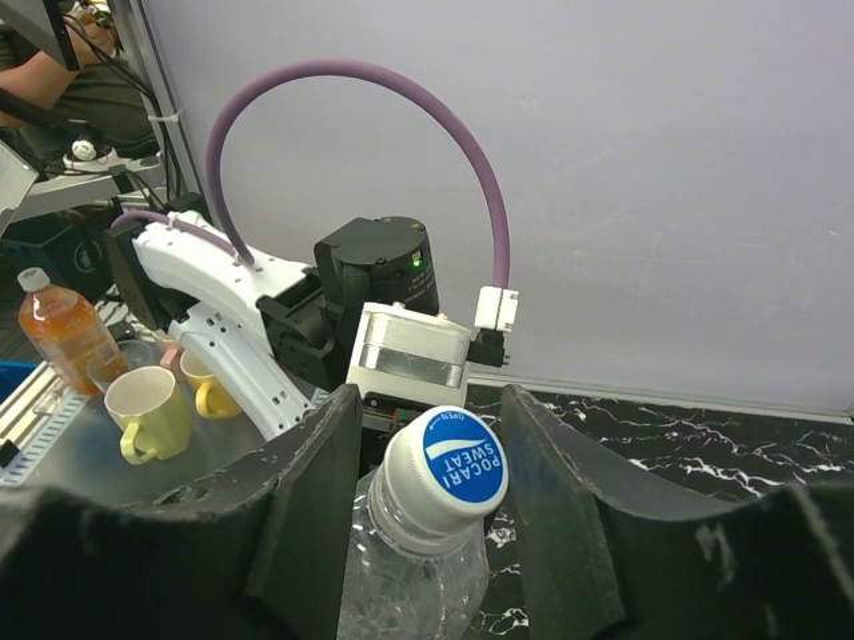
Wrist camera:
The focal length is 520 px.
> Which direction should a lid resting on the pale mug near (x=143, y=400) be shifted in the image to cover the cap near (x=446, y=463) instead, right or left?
right
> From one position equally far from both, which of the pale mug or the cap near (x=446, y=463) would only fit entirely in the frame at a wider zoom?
the pale mug
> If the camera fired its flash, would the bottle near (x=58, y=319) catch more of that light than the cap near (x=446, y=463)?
no
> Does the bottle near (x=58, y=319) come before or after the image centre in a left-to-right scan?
before
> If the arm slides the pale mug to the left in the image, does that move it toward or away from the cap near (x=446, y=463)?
away from
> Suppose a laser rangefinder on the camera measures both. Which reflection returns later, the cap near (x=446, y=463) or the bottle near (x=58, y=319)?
the bottle
